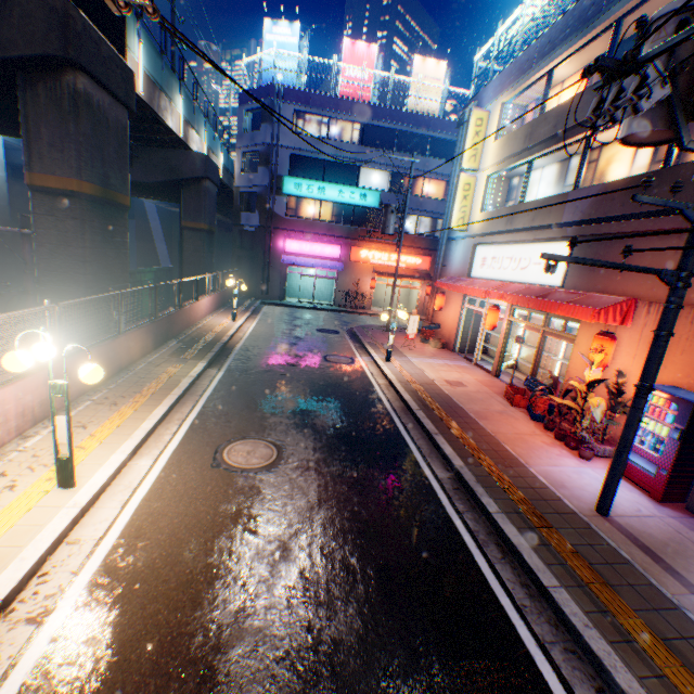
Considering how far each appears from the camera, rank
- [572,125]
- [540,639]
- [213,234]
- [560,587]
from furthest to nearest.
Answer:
[213,234]
[572,125]
[560,587]
[540,639]

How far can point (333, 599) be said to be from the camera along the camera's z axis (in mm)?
4215

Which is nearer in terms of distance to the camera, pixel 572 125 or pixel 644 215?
pixel 644 215

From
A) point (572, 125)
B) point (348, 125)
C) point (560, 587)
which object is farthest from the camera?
point (348, 125)

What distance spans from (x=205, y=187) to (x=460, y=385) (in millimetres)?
20378

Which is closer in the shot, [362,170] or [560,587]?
[560,587]

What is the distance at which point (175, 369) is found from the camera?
10.5m

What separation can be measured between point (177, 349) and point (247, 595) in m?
10.1

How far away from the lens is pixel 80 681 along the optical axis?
10.3ft

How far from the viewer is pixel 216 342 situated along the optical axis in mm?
14133

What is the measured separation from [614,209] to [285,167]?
2365 cm

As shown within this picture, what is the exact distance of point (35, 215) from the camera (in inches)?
395

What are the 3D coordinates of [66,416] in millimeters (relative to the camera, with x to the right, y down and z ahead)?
(-3979, 993, 4926)

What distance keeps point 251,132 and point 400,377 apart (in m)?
25.0

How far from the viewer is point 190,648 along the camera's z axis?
3508 millimetres

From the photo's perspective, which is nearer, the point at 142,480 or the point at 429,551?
the point at 429,551

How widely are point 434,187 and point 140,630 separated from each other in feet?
105

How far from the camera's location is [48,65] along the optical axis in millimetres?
9031

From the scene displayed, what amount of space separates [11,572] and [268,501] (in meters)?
3.07

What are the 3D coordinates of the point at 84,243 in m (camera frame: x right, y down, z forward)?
(-7.90, -3.11, 10.43)

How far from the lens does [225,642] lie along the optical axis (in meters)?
3.60

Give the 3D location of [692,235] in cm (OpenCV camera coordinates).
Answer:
(505, -163, 507)

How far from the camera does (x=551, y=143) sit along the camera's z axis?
11.8 meters
